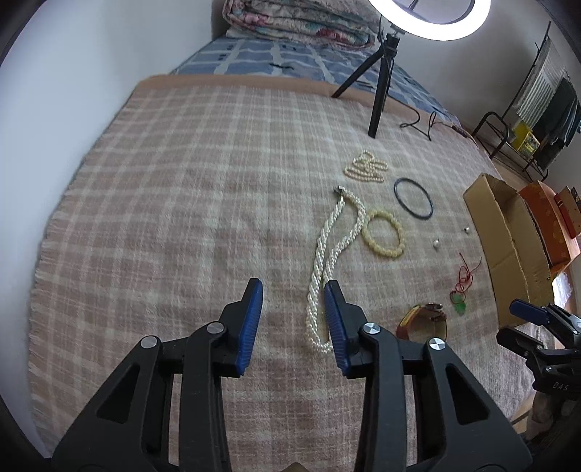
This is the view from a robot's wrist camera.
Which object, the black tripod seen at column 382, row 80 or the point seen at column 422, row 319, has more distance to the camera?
black tripod
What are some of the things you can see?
Cords, curved bands, an open box, a ring light, a tripod
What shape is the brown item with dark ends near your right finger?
Curved, like an open C
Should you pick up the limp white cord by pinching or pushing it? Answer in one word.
Pinching
